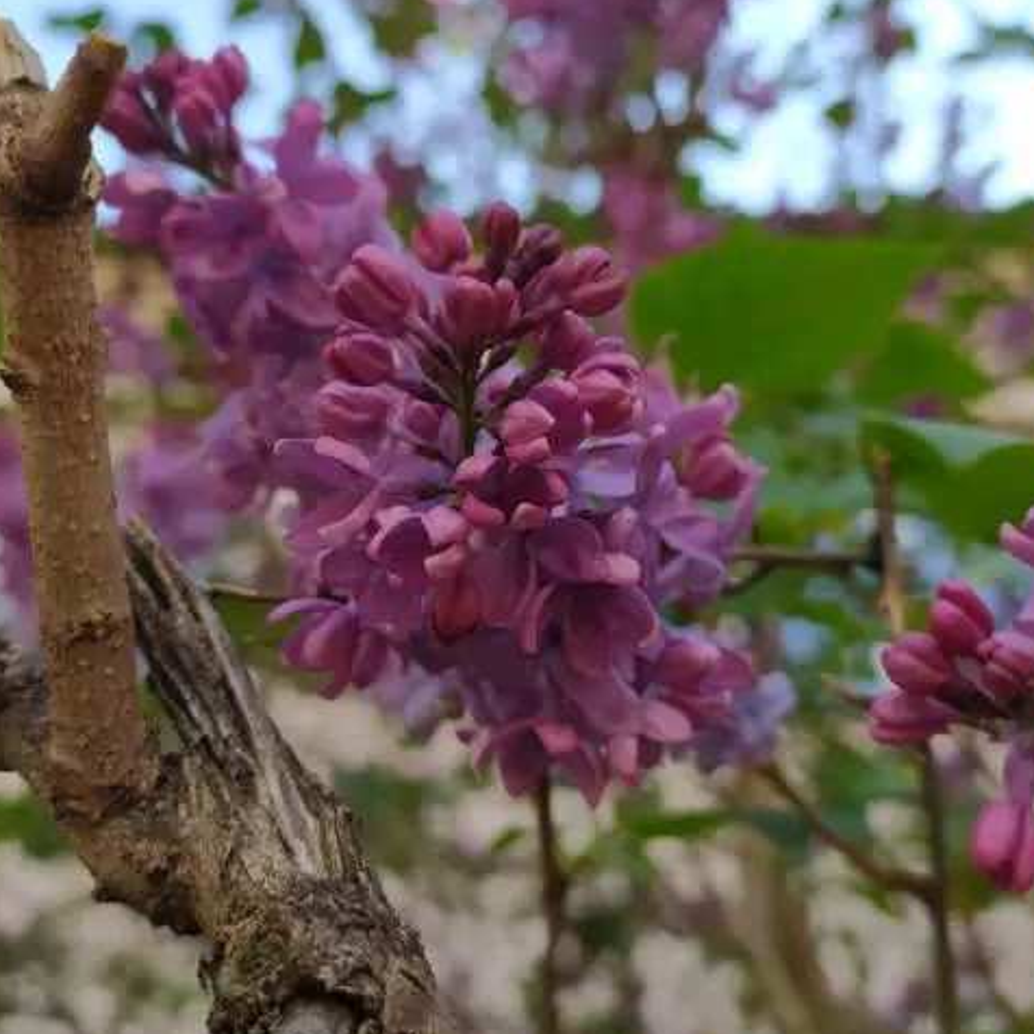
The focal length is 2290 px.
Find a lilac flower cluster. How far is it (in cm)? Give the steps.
Pixel: (515, 509)
Opposite edges: (402, 253), (633, 778)
Size in the image = √((633 - 402)² + (778 - 253)²) = 574 px
Actual size ≈ 8.1 cm
Distance from the camera = focal length · actual size / size in the image = 2290 · 8.1 / 574 = 32.3 cm
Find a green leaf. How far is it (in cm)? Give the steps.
Pixel: (776, 307)
Opposite edges: (633, 329), (932, 268)
Size in the image = √((932 - 633)² + (329 - 268)²) = 305 px
Actual size ≈ 5.9 cm
Distance from the camera = focal length · actual size / size in the image = 2290 · 5.9 / 305 = 44.3 cm
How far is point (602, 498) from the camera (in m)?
0.34
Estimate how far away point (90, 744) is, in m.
0.30
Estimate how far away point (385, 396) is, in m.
0.32
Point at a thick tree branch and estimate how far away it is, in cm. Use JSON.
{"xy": [57, 383], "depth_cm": 28.6}
